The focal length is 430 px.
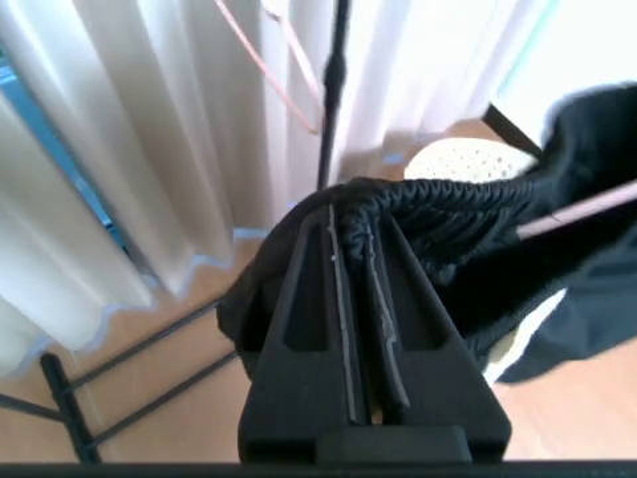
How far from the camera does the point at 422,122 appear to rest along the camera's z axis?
1.46 metres

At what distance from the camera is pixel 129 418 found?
3.728 feet

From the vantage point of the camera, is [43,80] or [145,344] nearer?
[43,80]

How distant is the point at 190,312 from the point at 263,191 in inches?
16.77

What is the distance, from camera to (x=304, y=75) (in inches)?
40.38

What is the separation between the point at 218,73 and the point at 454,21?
2.150ft

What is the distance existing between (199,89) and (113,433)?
2.932 ft

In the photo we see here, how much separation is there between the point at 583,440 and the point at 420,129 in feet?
3.43

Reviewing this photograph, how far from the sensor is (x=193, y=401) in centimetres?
117.1

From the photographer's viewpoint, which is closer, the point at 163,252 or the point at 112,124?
the point at 112,124

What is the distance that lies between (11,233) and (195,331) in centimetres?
56.6

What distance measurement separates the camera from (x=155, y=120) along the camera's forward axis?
2.771ft

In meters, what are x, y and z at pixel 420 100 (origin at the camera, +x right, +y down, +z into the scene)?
(0.310, -0.427, 1.339)

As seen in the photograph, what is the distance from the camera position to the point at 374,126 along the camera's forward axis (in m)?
1.31

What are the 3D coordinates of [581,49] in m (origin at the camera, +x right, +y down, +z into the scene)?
(0.803, -0.578, 1.326)

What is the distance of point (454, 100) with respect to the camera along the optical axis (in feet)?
4.80

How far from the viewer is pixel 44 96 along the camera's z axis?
0.67 metres

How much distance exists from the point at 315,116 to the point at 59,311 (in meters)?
0.82

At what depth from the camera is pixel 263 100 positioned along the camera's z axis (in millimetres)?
936

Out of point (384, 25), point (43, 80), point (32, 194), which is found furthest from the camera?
point (384, 25)

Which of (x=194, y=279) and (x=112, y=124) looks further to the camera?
(x=194, y=279)

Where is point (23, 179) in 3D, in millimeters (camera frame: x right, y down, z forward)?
(-533, -107, 772)

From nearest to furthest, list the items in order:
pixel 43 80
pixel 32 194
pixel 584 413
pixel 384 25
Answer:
pixel 43 80 → pixel 32 194 → pixel 384 25 → pixel 584 413
